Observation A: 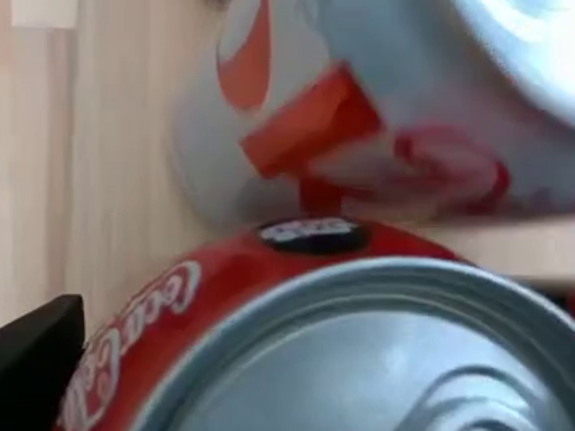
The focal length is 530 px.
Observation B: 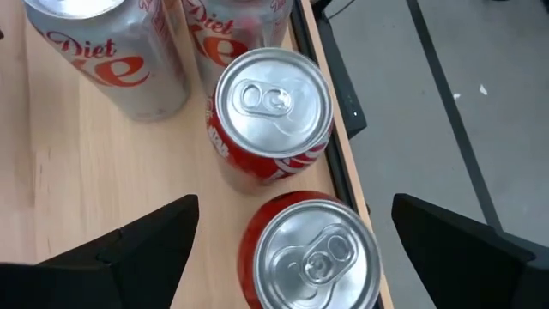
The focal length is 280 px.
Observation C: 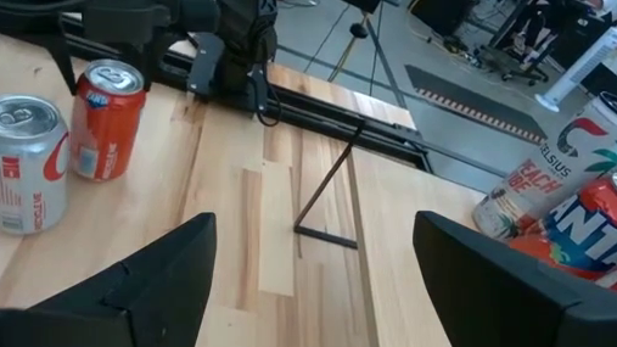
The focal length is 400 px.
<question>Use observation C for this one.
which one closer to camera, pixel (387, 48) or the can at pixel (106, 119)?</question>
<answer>can at pixel (106, 119)</answer>
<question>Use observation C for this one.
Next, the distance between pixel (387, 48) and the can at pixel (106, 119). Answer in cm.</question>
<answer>338.0</answer>
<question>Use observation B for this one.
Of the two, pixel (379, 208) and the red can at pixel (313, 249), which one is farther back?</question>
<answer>pixel (379, 208)</answer>
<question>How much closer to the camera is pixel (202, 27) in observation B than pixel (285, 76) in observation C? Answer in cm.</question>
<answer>59.3</answer>
